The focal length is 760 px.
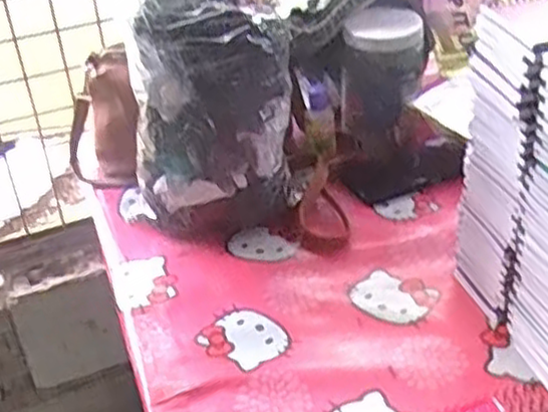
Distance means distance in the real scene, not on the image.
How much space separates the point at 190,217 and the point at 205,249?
4.1 cm

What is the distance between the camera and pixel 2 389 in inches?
44.70

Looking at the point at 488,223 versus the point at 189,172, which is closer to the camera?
the point at 488,223

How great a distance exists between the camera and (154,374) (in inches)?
27.64

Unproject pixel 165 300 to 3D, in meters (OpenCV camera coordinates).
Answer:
(-0.112, 0.098, 0.773)

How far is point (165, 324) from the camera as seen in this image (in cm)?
74.6

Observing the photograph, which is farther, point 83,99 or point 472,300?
point 83,99

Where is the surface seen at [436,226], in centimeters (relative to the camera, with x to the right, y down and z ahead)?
(18.1, 2.3, 85.5)

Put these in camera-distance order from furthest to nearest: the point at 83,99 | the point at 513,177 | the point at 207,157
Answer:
1. the point at 83,99
2. the point at 207,157
3. the point at 513,177

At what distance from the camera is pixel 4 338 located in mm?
1092

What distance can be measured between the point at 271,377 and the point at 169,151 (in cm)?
26.5

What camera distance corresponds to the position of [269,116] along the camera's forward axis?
0.79 meters

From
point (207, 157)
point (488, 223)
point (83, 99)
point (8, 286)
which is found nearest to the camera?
point (488, 223)

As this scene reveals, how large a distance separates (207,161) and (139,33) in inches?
5.87

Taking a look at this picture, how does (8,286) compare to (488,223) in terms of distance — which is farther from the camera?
(8,286)

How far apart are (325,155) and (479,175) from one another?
25.3 centimetres

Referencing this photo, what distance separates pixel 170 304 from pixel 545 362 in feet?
1.17

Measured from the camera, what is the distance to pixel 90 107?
3.065ft

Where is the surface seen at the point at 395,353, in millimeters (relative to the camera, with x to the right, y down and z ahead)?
(113, 137, 707)

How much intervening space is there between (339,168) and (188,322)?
0.977ft

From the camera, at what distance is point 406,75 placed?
0.93m

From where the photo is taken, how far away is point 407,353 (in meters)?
0.71

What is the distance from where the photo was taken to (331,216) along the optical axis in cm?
89.0
